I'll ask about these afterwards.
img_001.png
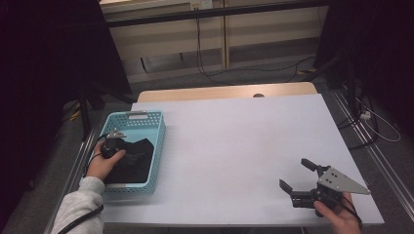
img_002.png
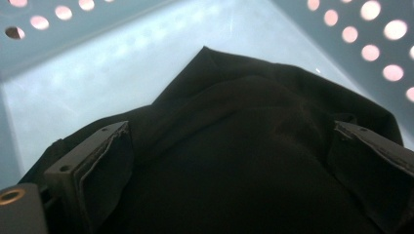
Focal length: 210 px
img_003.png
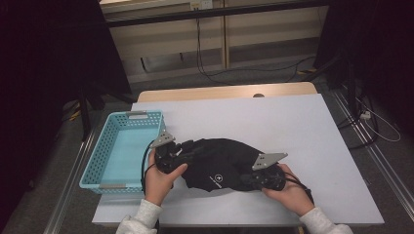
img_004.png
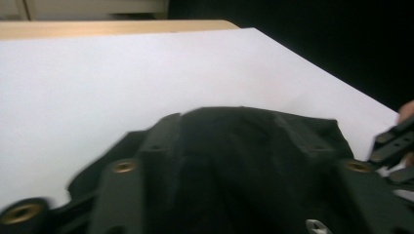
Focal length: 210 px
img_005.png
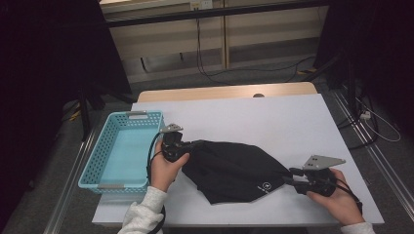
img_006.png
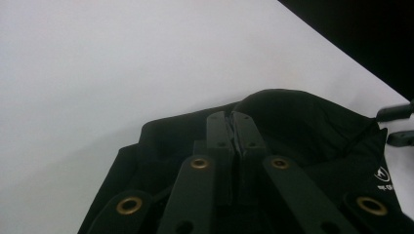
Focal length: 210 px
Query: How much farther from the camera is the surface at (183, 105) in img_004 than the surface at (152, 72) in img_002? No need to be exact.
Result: 132 mm.
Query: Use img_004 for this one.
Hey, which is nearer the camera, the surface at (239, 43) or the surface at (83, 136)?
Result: The surface at (83, 136).
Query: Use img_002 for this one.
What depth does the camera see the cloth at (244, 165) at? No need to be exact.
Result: Around 94 mm.
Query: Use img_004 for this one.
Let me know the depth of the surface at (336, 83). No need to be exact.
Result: Around 472 mm.
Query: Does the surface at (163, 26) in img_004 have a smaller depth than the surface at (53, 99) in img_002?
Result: Nope.
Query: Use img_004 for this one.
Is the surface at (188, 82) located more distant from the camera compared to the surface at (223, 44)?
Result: Nope.
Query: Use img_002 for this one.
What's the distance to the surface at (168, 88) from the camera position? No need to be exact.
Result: Around 126 mm.
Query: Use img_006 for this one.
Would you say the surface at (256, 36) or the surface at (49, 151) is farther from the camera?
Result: The surface at (256, 36).
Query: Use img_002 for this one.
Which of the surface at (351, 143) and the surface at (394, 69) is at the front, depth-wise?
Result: The surface at (351, 143).
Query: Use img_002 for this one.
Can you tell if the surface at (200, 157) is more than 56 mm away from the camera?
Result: Yep.
